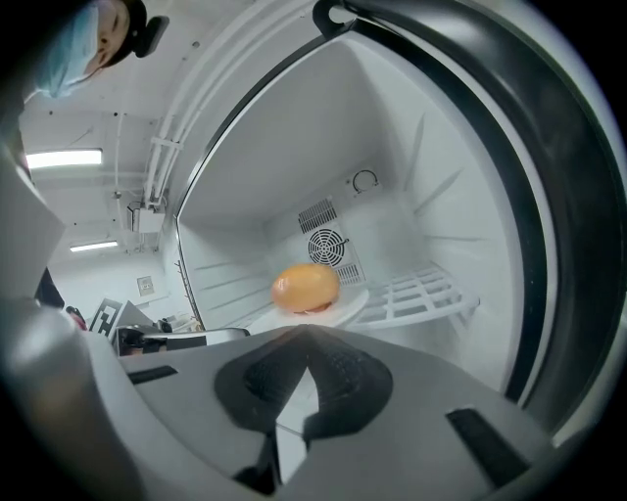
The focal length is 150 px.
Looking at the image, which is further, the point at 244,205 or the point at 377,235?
the point at 244,205

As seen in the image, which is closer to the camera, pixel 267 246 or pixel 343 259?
pixel 343 259

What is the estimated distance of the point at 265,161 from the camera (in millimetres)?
191

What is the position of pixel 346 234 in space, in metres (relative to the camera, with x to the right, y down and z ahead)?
(0.070, -0.033, 0.286)

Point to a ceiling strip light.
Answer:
[64, 157]

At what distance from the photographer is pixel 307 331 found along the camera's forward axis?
10.1 centimetres

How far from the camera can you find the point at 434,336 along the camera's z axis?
0.678ft

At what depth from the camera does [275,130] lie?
0.145 metres

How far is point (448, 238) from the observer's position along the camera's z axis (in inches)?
4.23

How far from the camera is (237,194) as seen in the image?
0.795 ft

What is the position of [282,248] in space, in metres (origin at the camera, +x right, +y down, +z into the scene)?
(-0.071, -0.008, 0.370)

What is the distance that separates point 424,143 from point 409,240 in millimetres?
186

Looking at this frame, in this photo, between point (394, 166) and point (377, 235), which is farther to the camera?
point (377, 235)

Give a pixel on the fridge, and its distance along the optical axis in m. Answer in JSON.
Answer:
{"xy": [294, 186], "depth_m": 0.283}

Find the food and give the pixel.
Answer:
[306,290]

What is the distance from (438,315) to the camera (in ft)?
0.282

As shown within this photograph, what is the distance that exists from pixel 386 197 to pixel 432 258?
131 mm

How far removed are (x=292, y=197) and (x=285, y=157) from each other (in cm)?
12.8

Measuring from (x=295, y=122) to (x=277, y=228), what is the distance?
25.7cm

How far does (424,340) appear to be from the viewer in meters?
0.216
